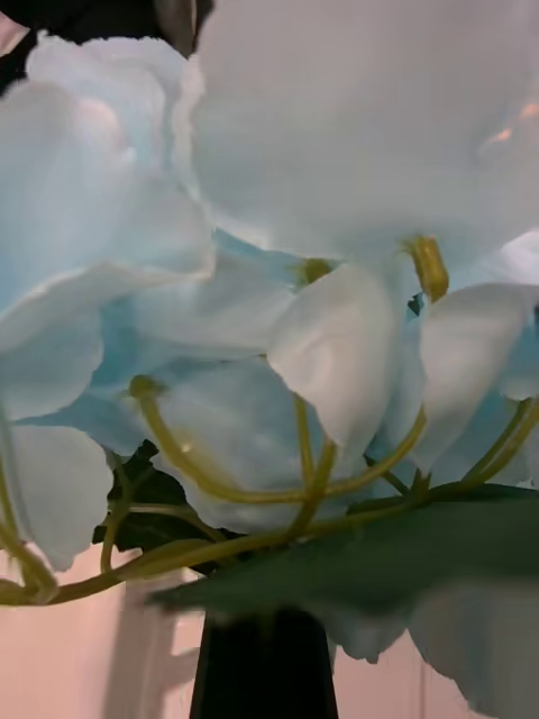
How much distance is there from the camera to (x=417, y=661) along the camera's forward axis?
18.7cm

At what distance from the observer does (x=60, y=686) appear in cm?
25.5

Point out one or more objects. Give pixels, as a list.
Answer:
- blue bloom (271, 225)

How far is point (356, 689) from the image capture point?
19.1cm

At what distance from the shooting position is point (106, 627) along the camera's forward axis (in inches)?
10.11

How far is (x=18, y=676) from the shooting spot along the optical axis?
268mm
